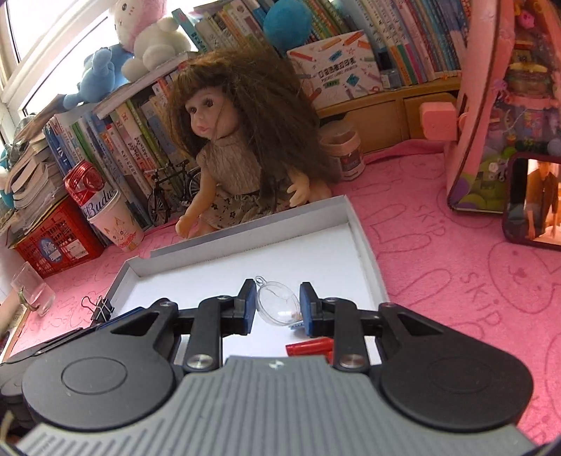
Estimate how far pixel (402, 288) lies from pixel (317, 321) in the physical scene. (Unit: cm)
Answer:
Approximately 12.9 centimetres.
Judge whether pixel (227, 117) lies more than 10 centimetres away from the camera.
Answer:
Yes
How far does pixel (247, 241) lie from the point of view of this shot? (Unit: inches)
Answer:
I'd estimate 11.4 inches.
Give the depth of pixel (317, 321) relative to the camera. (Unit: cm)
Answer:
Maybe 9.3 centimetres.
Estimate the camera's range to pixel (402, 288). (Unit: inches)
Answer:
7.4 inches or so.
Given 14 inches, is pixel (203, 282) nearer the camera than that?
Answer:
Yes
